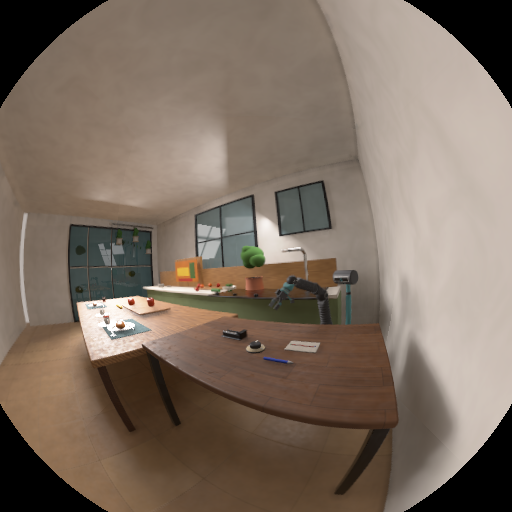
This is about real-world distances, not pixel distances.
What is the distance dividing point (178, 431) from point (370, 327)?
1667mm

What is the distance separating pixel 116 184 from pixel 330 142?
153.58 inches

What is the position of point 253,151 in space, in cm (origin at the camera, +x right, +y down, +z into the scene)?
(-3.9, -161.8, 243.5)

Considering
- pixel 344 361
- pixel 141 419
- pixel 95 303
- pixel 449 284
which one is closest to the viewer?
pixel 449 284

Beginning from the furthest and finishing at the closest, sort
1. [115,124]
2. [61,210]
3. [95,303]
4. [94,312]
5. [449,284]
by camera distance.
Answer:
[61,210] → [95,303] → [94,312] → [115,124] → [449,284]

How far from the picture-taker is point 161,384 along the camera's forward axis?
92.1 cm

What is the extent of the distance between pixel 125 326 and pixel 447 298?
2355mm

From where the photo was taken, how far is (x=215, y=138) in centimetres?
202.2

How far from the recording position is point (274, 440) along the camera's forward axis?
0.79m

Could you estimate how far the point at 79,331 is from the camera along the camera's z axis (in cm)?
240.7

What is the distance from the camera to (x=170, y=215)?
16.548 ft

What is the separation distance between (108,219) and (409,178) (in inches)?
260.96

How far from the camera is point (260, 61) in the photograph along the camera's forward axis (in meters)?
0.89

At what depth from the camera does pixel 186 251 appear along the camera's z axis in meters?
4.84

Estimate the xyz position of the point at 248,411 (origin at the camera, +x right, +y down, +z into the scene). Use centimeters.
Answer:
(-6.6, 137.6, 115.4)

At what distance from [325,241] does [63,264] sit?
6575mm

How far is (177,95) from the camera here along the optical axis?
1159 millimetres

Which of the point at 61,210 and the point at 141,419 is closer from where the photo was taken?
the point at 141,419

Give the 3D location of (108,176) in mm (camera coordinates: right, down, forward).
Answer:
(-2652, -1429, 2199)

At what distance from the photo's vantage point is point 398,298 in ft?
4.06

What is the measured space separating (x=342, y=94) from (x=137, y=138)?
254.6cm

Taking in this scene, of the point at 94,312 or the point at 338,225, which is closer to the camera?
the point at 94,312

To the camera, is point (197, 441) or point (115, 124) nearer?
point (197, 441)
